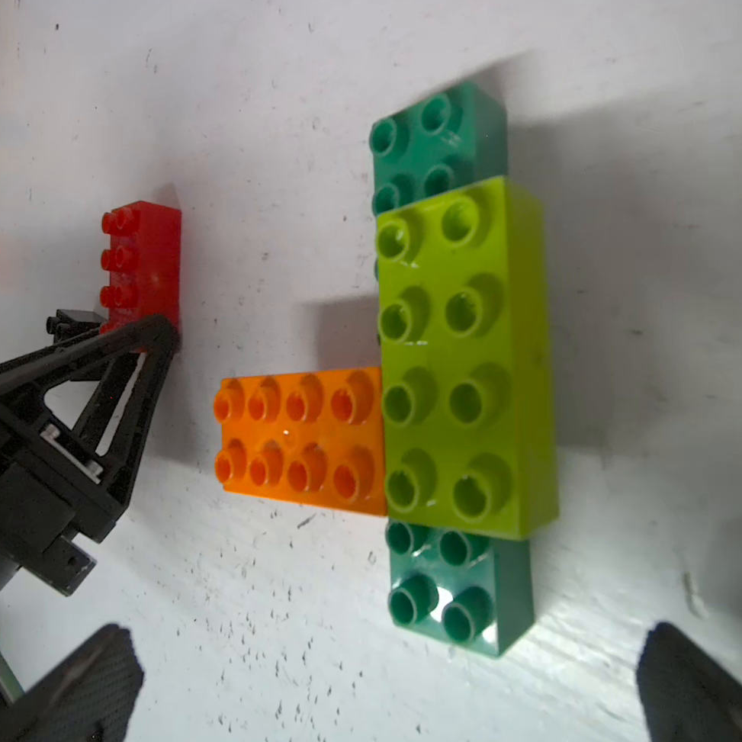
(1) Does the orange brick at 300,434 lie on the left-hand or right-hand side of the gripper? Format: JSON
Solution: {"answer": "left"}
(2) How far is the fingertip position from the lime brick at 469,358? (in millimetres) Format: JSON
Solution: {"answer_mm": 54}
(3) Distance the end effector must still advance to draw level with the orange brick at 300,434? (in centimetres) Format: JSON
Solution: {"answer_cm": 5.0}
